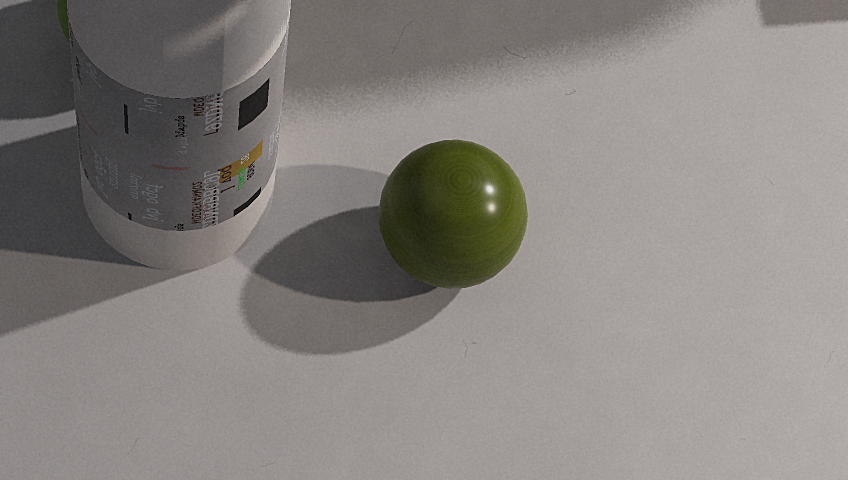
What's the camera depth reading for pixel (78, 241)?
(1) 151.8 cm
(2) 98.1 cm
(3) 234.9 cm
(4) 63.4 cm
2

Quick sanity check: pixel (64, 96) more than 40 cm out from the camera?
(1) No
(2) Yes
2

The ball at (453, 214) is how far from the camera?
(1) 167.8 cm
(2) 300.9 cm
(3) 539.6 cm
(4) 93.6 cm
4

